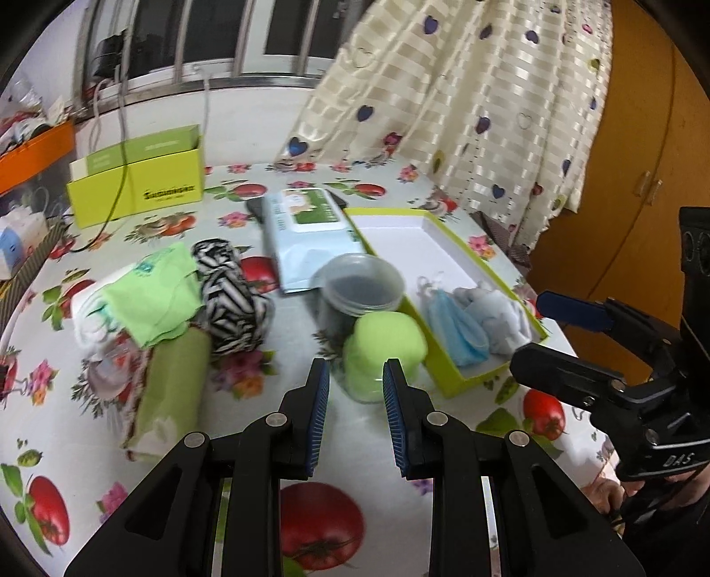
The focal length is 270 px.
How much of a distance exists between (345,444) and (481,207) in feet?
2.873

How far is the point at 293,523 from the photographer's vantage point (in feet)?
0.424

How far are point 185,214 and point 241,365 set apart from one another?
300 millimetres

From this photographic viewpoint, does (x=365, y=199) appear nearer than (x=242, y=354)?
No

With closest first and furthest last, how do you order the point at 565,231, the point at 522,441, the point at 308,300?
1. the point at 522,441
2. the point at 308,300
3. the point at 565,231

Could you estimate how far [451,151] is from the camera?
1.977 feet

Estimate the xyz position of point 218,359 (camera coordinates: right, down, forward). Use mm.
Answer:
(-115, 52, 208)

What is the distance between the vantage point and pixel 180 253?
225 mm

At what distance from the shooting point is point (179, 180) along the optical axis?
1.174 feet

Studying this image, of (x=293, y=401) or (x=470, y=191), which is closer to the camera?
(x=293, y=401)

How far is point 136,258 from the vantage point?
273mm

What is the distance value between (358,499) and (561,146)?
101.9cm

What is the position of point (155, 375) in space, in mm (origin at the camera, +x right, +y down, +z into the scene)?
(-136, 53, 147)

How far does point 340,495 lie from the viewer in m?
0.150

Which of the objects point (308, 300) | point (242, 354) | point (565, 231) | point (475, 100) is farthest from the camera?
point (565, 231)

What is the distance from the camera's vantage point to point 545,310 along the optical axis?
5.95 inches

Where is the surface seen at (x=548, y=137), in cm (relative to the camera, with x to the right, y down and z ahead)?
(62.8, -51.5, 59.0)

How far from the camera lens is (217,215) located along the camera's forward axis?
373 millimetres

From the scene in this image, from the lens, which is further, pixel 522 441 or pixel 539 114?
pixel 539 114

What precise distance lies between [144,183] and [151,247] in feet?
0.470

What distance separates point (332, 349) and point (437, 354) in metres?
0.093

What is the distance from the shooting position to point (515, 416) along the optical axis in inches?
8.36

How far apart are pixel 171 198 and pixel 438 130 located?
650 mm
